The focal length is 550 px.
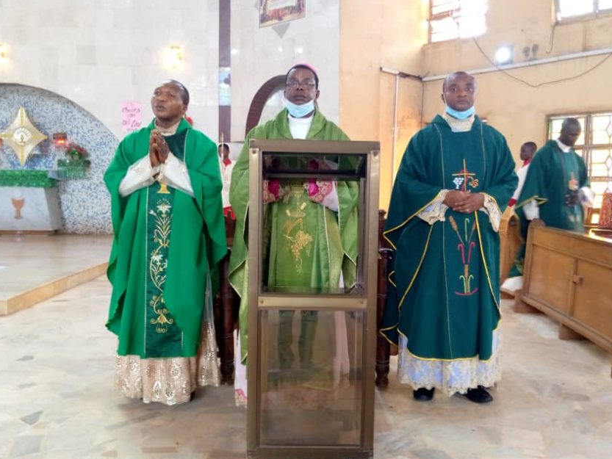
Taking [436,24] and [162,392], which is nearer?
[162,392]

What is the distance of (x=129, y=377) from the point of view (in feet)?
10.00

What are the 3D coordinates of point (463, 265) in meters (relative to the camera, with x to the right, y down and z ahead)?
(0.90, 0.21, 3.15)

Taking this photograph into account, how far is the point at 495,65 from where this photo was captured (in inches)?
413

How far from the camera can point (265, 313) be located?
2.23m

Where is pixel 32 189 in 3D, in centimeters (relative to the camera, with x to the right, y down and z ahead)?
(-538, -80, 1083)

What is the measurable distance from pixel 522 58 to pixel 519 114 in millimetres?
1016

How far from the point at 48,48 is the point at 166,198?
9.70 metres

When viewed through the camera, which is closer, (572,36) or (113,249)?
(113,249)

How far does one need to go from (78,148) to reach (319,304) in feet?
34.2

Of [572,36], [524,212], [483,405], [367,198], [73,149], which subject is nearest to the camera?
[367,198]

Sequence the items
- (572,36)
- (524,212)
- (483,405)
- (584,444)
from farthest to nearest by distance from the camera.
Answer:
(572,36) > (524,212) > (483,405) > (584,444)

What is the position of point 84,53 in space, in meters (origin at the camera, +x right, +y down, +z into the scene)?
(-4.42, -3.51, 10.97)

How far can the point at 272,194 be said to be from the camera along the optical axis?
2.67 meters

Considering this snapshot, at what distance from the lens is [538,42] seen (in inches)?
389

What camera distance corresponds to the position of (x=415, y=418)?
9.75 feet

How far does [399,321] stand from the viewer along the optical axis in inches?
131

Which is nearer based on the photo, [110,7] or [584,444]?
[584,444]

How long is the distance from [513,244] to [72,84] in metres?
9.03

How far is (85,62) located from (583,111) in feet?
30.7

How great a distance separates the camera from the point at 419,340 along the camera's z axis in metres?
3.17

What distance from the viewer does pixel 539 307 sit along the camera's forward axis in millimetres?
5053

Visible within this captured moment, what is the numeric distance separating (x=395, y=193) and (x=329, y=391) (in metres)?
1.34
